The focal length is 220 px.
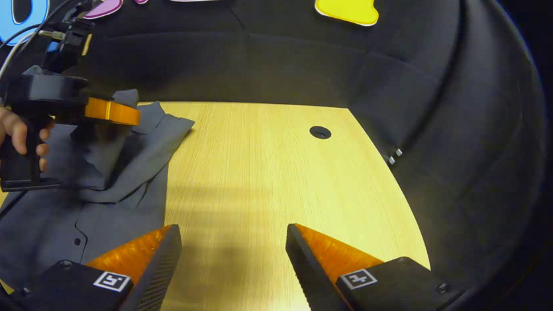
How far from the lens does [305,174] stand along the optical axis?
1.338 feet

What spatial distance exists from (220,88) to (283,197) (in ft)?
1.214

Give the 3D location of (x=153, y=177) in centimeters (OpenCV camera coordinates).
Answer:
(-22.1, 5.1, 34.1)

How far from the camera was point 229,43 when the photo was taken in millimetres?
411

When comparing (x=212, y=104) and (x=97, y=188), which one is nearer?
(x=97, y=188)

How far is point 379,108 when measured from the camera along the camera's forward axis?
0.645m

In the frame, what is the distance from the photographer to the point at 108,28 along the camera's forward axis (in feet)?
0.922

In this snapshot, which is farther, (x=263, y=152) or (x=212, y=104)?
(x=212, y=104)

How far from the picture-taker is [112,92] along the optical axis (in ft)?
1.493

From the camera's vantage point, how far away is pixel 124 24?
290 mm

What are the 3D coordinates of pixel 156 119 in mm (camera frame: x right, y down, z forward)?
(-304, -103, 473)

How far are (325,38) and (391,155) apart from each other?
544mm

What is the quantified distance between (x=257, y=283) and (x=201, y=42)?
20.81 inches

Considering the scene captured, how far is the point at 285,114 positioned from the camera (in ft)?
1.876

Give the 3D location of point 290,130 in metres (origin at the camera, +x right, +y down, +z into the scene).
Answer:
(0.035, -0.067, 0.513)

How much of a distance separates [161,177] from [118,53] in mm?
372

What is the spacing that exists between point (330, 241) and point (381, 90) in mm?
631

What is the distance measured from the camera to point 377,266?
8.3 centimetres

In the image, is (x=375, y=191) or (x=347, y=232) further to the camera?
(x=375, y=191)

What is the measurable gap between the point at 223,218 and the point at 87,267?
0.249 metres

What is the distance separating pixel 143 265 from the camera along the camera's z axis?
80 millimetres
